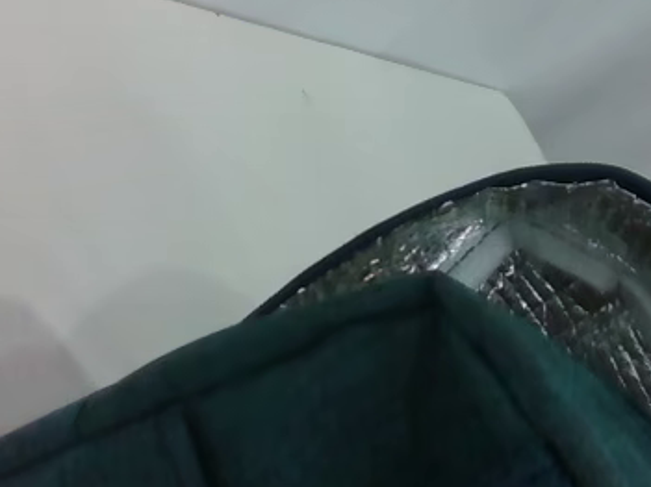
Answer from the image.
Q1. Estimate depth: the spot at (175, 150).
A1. 19.1 in

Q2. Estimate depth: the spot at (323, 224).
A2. 21.8 in

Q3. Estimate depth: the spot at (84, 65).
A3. 18.3 in

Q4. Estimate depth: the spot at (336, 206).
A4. 22.5 in

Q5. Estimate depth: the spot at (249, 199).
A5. 20.2 in

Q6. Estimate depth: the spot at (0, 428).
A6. 13.4 in

